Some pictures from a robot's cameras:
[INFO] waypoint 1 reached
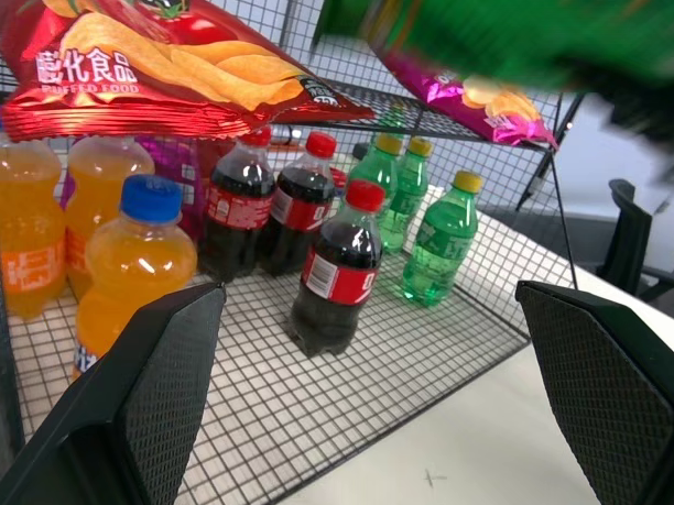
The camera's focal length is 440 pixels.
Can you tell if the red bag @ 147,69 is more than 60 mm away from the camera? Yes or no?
Yes.

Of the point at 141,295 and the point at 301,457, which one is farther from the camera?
Between the point at 301,457 and the point at 141,295, the more distant from the lens is the point at 301,457.

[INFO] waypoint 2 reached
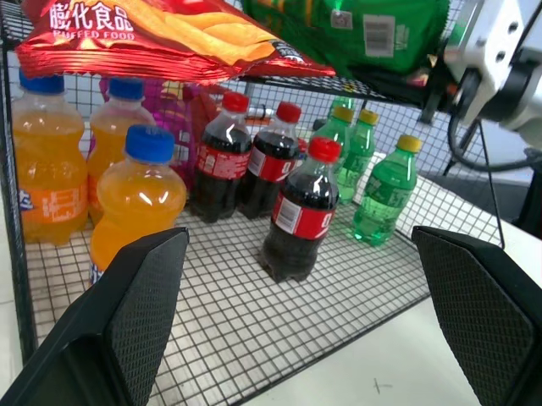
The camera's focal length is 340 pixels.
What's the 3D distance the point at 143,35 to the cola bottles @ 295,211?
The real-world distance between the point at 143,35 and the cola bottles @ 295,211 is approximately 209 mm.

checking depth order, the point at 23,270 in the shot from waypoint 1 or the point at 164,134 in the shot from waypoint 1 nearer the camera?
Comparing how far the point at 23,270 in the shot from waypoint 1 and the point at 164,134 in the shot from waypoint 1 are from the camera, the nearer is the point at 164,134 in the shot from waypoint 1.

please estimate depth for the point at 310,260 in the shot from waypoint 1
The image puts the point at 310,260 in the shot from waypoint 1 at a depth of 343 mm.

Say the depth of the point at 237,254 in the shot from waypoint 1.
Looking through the camera, the point at 237,254 in the shot from waypoint 1 is about 399 mm away.

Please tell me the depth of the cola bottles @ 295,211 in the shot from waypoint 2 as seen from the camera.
From the lens, the cola bottles @ 295,211 in the shot from waypoint 2 is about 313 mm away.

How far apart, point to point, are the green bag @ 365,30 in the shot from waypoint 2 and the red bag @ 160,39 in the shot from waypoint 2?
As the crow flies, the green bag @ 365,30 in the shot from waypoint 2 to the red bag @ 160,39 in the shot from waypoint 2 is 176 mm.

